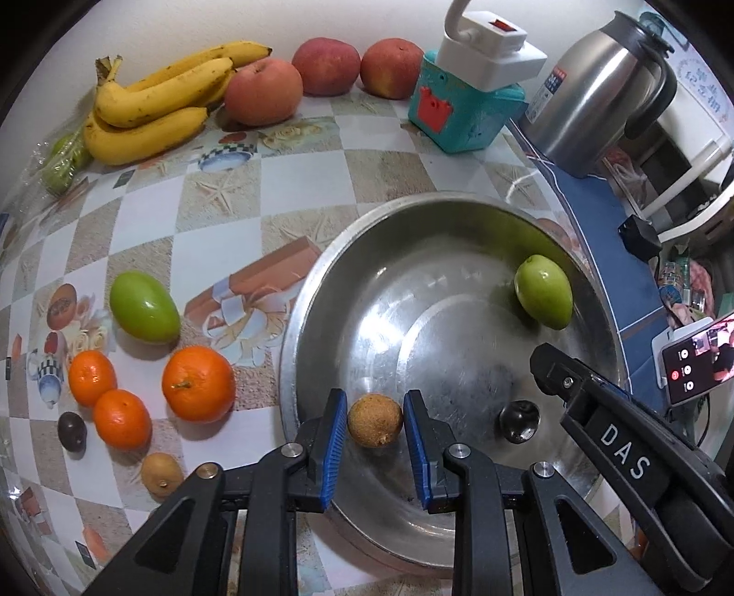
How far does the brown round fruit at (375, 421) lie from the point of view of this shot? 0.115 metres
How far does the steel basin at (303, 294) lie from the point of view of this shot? 0.128 metres
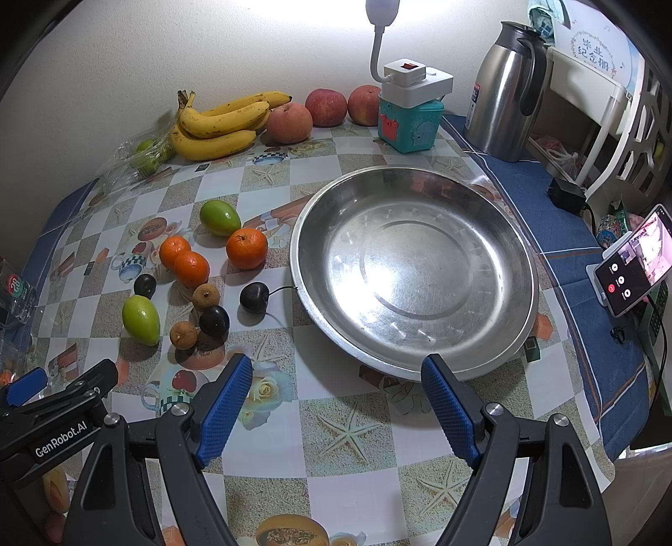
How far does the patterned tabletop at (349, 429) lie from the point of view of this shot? 0.168 metres
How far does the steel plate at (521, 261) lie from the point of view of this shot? 0.206 metres
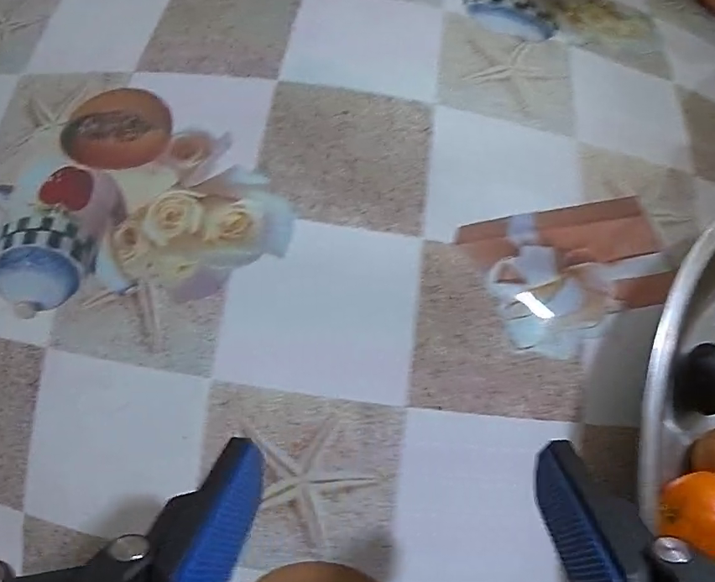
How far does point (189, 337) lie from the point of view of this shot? 0.170 metres
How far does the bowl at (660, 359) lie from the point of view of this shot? 0.147 metres
